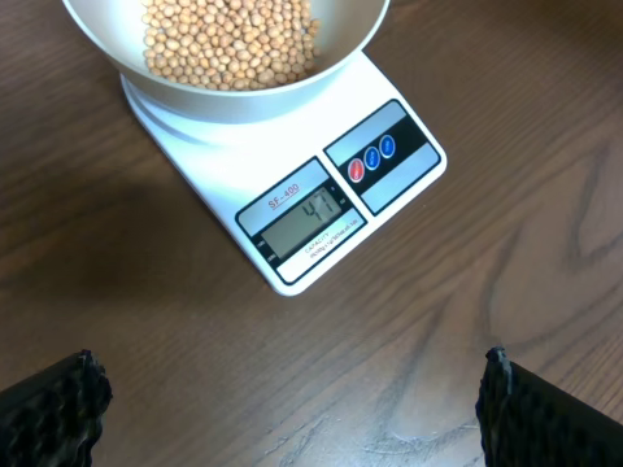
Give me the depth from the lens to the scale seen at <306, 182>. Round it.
0.27 metres
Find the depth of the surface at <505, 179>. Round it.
0.32 metres
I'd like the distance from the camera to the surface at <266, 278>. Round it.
0.25 metres
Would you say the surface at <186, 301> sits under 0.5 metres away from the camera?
yes
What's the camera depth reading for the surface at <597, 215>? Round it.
0.33 metres
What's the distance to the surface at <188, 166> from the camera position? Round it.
0.26 metres
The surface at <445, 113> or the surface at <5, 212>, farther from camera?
the surface at <445, 113>
